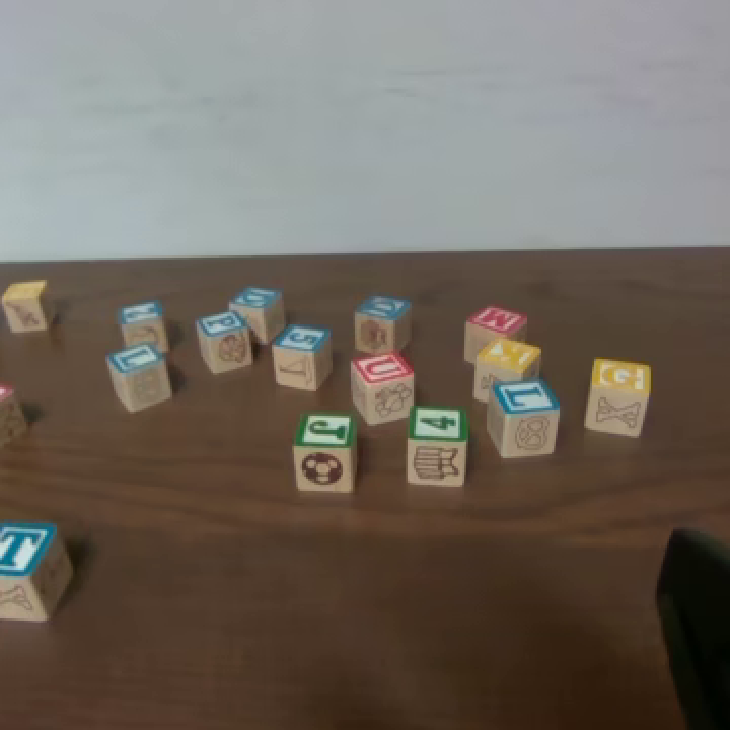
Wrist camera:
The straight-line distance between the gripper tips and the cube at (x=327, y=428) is 10 inches.
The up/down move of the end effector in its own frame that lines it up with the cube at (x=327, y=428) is 4 inches down.
